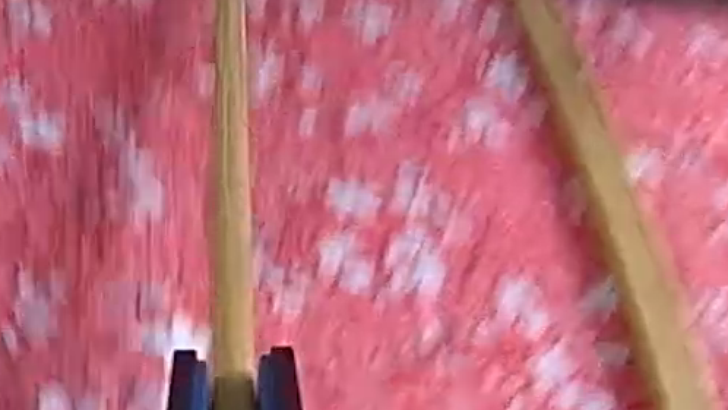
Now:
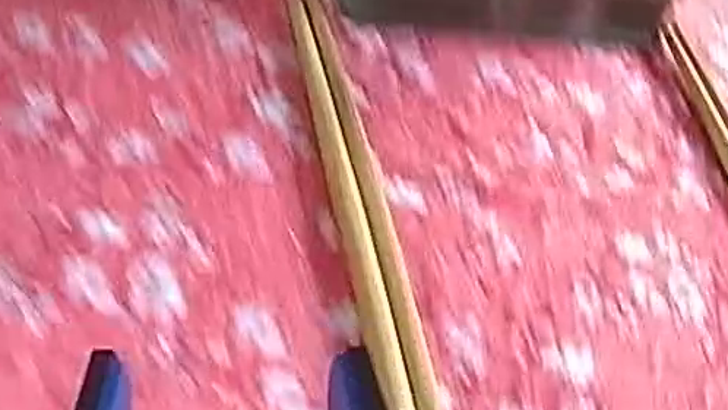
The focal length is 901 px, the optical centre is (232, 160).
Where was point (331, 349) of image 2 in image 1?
[590, 326]
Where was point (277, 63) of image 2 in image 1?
[501, 28]
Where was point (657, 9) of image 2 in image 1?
out of view
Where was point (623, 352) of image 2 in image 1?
out of view
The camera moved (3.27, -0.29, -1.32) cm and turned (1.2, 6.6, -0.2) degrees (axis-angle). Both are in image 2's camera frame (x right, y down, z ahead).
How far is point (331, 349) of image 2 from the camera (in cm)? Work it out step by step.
In image 1: (590, 326)
Lens distortion: too large to triangulate
Depth by eye ≈ 19.5 cm
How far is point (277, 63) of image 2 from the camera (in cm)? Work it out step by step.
In image 1: (501, 28)
Lens distortion: too large to triangulate
Depth by eye ≈ 25.9 cm
